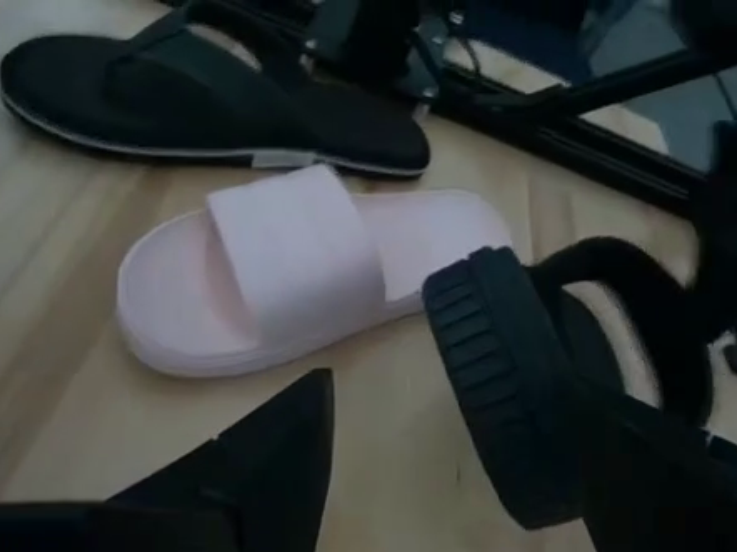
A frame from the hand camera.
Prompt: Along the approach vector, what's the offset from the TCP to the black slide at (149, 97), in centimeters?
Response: Close to 26.1 cm.

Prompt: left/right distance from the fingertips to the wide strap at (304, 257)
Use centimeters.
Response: 5.7 cm to the left.

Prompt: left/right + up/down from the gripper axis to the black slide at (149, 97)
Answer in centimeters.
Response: Go 16.5 cm to the left and 6.3 cm up.

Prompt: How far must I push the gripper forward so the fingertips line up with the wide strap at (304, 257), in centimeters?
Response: Close to 16.9 cm.

